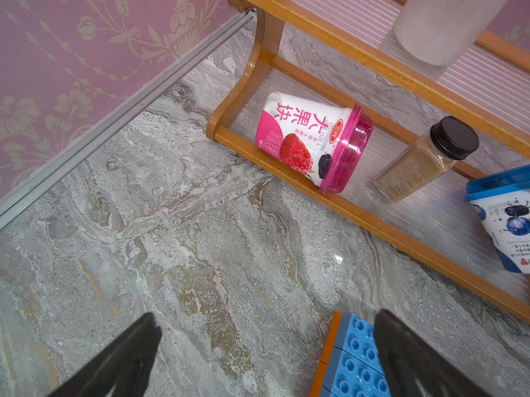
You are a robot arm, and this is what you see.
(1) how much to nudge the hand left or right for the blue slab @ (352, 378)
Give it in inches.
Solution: 2.9 inches right, more or less.
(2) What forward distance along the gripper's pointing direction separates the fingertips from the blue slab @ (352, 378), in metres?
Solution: Estimated 0.042 metres.
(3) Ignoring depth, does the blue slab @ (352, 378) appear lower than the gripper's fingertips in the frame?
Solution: Yes.
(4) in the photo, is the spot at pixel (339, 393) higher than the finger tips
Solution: No.
